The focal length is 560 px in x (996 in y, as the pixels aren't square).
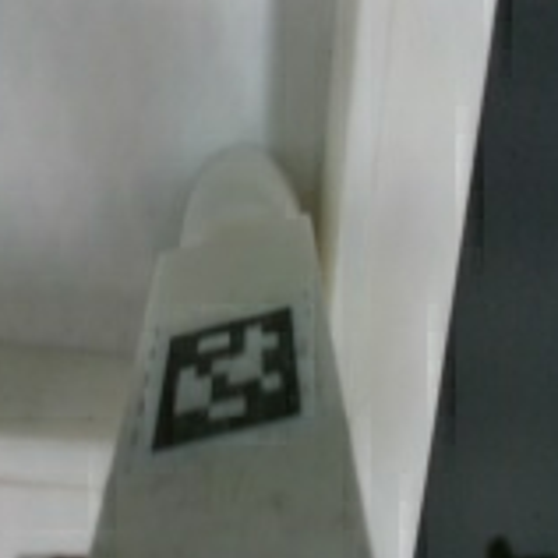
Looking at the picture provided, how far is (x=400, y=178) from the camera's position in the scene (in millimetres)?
121

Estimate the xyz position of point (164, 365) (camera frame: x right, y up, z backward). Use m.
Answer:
(-0.018, -0.008, -0.087)

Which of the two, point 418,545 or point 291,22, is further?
point 418,545

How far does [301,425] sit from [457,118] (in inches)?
2.52

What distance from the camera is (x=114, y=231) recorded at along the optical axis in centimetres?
14.5

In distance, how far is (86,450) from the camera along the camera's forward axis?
0.436 feet

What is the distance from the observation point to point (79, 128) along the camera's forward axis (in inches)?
5.44

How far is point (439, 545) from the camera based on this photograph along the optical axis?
17.8 cm

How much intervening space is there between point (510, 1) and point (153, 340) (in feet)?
0.341

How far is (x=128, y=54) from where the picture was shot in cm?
13.5

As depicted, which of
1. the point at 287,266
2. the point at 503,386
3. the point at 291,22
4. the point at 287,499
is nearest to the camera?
the point at 287,499

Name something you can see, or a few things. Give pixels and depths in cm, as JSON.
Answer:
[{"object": "leg", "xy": [234, 404], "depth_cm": 7.8}]

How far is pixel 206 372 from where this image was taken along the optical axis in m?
0.084

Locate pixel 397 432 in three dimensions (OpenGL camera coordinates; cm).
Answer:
(2.8, -2.1, -13.4)

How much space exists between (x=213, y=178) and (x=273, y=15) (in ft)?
0.087

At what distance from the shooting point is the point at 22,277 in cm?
14.6

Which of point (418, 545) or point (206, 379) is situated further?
point (418, 545)

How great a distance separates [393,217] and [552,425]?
0.083 m
